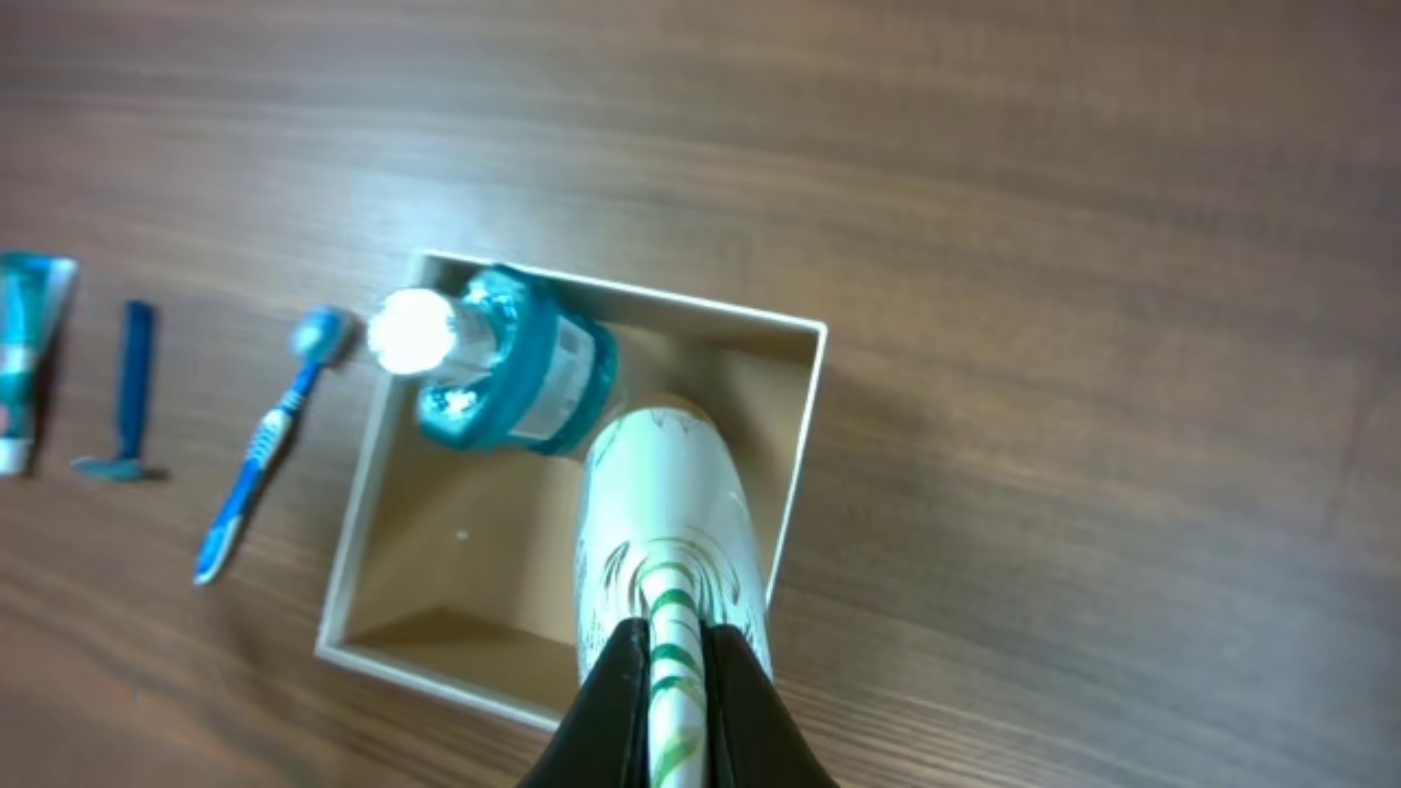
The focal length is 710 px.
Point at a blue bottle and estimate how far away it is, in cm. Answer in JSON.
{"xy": [513, 360], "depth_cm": 28.0}
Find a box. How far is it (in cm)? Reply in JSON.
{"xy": [449, 594], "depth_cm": 40.5}
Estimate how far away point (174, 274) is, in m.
0.460
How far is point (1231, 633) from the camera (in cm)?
34.5
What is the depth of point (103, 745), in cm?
43.0
